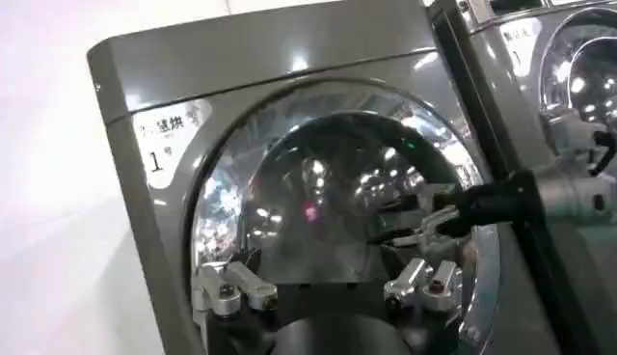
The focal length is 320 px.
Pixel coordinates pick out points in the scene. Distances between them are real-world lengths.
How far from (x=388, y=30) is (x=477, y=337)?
1.951 ft

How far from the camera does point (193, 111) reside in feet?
1.673

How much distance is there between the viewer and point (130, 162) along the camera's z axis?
0.488 metres

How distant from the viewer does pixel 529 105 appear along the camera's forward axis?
705 millimetres

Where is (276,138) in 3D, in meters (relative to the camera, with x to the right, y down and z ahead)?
(-0.053, -0.069, 0.509)

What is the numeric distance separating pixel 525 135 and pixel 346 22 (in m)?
0.457

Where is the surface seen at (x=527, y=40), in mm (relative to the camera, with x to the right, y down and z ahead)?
(506, -328, 731)

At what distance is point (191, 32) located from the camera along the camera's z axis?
1.744ft

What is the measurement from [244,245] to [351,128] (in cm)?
26.8

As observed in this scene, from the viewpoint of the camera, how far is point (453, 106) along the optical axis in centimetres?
64.4

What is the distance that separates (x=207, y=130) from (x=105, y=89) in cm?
17.4

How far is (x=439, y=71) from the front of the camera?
64.7cm

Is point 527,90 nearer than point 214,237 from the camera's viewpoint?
No

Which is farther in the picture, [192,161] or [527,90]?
[527,90]

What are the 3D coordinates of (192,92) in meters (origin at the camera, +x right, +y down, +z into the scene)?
(-0.190, -0.145, 0.515)

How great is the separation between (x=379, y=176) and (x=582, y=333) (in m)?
0.523

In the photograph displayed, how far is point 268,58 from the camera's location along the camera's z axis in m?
0.556

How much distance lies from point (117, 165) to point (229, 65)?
24.3 cm

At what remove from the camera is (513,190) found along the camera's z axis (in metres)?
0.360

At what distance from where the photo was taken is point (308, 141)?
53.6 cm

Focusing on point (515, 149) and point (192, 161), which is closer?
point (192, 161)
